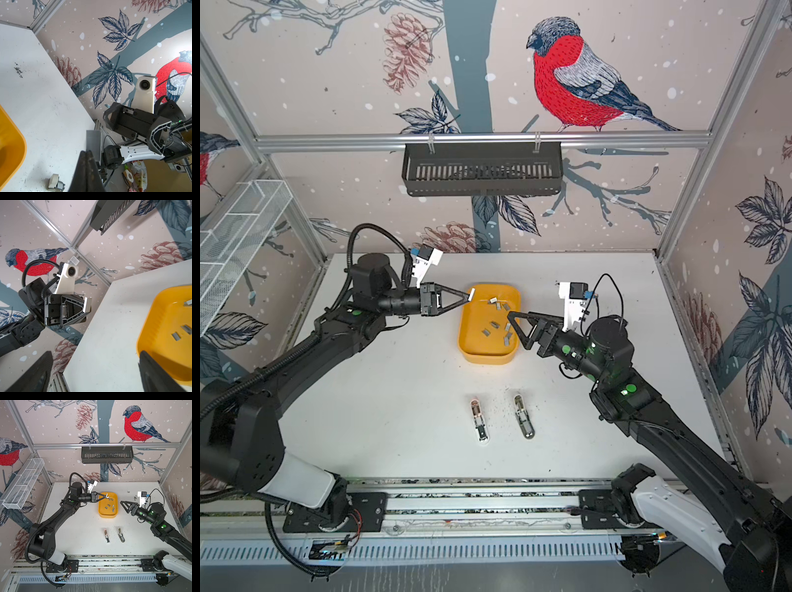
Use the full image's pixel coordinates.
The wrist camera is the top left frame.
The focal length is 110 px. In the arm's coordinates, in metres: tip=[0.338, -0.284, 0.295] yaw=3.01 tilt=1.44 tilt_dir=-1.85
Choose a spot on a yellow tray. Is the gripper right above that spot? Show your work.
Yellow tray: at (19, 141)
Spot straight below the gripper: (84, 155)
Gap right in the image ≈ 0.016 m, after correcting for the viewing angle (in raw pixels, the point is left of the landing spot)
Gap up in the image ≈ 0.104 m
Image right, in the arm's axes = (cos(yaw), sin(yaw)) = (cos(3.01), sin(3.01)) = (-0.991, 0.131)
Image up, in the arm's axes = (-sin(yaw), cos(yaw)) = (-0.131, -0.991)
Move = gap right × image right + gap up × image up = 0.016 × (-0.991, 0.131) + 0.104 × (-0.131, -0.991) = (-0.029, -0.101) m
Goal = tip + move = (0.338, -0.284) + (-0.029, -0.101) = (0.309, -0.385) m
Distance to move = √((-0.029)² + (-0.101)²) = 0.105 m
Lined up (within 0.02 m)? 0.105 ≥ 0.02, so no
